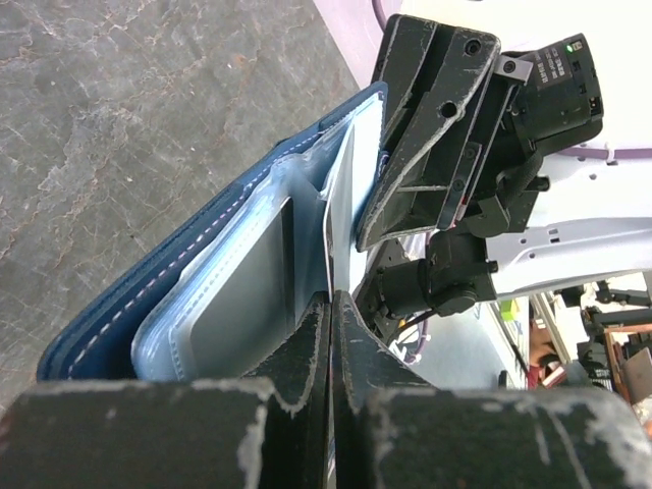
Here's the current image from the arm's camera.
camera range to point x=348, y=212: 16.6 cm
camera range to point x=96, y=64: 32.1 cm
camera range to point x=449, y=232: 48.0 cm
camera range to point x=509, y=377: 85.4 cm
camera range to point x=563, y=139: 30.1 cm
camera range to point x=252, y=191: 11.7 cm
